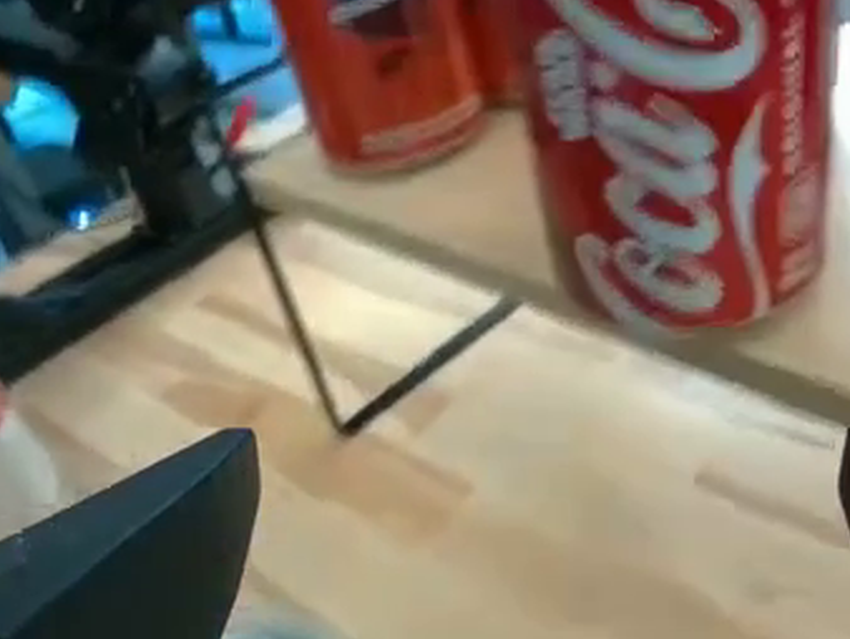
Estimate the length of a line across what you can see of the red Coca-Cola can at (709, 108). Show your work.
True span ~ 6.1 cm
Edge pixels: (526, 108), (828, 108)
Apparent span = 828 - 526 = 302 px
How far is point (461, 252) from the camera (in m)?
0.24
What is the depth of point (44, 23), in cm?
52.1
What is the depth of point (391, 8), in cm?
25.8
